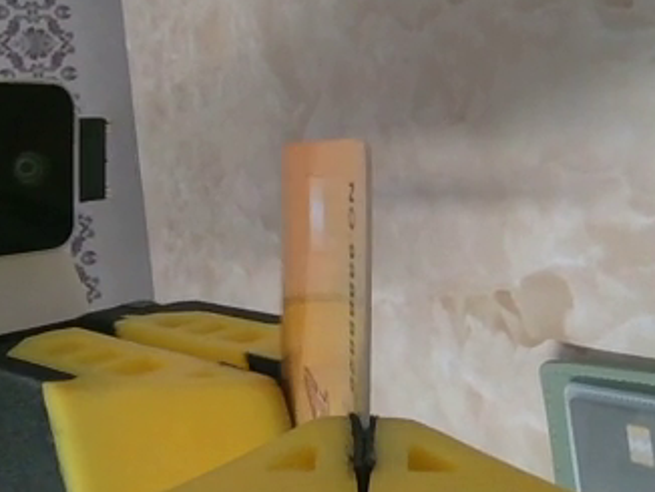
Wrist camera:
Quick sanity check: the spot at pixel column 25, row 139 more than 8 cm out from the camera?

yes

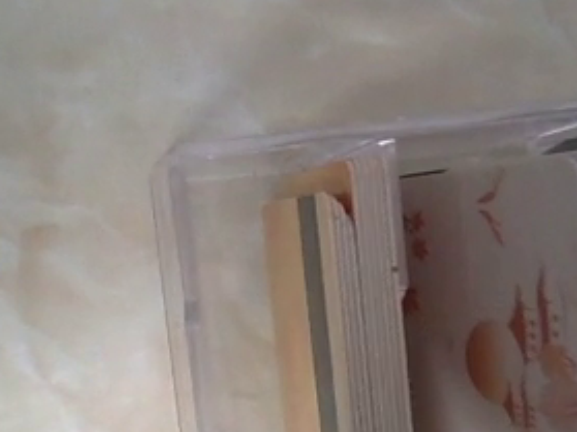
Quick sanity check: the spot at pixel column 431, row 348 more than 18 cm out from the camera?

no

